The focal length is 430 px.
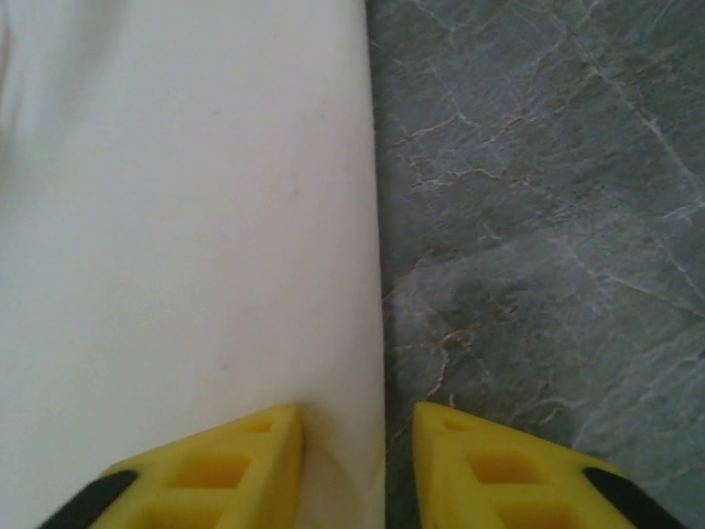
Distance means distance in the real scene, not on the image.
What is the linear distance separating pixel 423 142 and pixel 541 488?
78mm

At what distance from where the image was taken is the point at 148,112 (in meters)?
0.121

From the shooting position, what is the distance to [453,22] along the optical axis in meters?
0.109

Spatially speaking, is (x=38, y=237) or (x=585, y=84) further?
(x=38, y=237)

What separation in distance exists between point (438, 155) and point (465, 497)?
7.5cm

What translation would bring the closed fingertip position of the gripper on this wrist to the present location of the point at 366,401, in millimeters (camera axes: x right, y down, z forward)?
(2, -4, 3)

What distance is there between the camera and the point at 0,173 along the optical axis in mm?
136

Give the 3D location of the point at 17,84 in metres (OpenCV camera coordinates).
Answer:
(-0.116, -0.060, 0.145)

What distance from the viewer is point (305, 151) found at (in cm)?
10.7

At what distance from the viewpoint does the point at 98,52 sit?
133mm

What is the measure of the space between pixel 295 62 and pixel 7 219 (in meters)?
0.098

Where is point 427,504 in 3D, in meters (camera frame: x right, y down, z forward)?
(0.013, 0.045, 0.078)

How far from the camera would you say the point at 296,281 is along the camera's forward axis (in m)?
0.102

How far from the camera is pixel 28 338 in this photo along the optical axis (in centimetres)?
11.9

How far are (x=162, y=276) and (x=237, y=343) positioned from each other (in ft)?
0.092

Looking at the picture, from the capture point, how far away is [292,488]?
0.079 m

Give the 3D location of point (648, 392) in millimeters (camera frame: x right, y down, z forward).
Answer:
(59, 27, 86)

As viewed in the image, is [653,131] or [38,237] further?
[38,237]

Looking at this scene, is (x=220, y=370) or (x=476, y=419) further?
(x=220, y=370)

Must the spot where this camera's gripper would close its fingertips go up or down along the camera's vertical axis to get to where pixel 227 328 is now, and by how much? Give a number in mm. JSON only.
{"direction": "up", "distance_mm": 19}

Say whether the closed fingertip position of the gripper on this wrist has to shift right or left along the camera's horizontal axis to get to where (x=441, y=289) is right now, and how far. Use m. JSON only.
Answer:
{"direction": "right", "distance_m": 0.019}

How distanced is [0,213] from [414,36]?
0.432ft

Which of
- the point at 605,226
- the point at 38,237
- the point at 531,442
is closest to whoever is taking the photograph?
the point at 531,442

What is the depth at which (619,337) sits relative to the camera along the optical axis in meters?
0.089

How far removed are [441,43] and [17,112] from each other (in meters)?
0.139

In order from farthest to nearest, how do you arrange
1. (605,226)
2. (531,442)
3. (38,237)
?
(38,237)
(605,226)
(531,442)

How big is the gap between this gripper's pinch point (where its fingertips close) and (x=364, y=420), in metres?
0.002
